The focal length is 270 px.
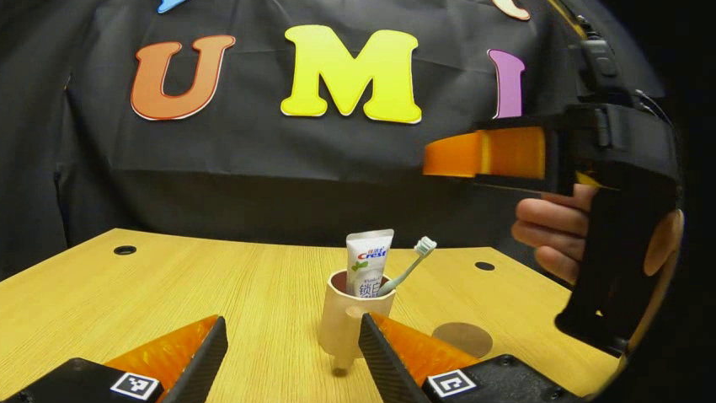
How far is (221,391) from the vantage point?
17.1 cm

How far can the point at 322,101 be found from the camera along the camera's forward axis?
0.58 m

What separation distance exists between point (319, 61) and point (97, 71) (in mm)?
639

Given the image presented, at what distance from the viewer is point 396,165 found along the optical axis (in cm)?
63.2

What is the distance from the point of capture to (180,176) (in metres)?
0.52

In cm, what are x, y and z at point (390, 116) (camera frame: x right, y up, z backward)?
(8.6, 22.9, -62.0)

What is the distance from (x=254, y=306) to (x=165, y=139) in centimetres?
49.0

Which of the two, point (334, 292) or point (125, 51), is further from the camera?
point (125, 51)

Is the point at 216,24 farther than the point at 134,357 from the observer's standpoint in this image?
Yes

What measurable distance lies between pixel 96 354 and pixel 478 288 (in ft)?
2.02

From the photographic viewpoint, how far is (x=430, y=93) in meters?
0.64

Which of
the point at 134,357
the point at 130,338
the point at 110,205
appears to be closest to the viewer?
the point at 134,357

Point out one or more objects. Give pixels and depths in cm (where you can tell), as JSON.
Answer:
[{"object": "cream cup", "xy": [343, 318], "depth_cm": 24.5}, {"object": "wooden desk", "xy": [163, 297], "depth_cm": 29.4}, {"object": "white toothpaste tube", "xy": [369, 263], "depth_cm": 24.1}, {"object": "toothbrush", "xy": [412, 269]}]

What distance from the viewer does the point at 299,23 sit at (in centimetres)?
55.0

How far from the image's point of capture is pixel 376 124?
0.62 m

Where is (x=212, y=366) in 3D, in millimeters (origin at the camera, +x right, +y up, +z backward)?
(-63, -90, -91)

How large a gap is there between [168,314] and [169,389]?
29.5cm

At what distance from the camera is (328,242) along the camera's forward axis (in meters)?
0.64
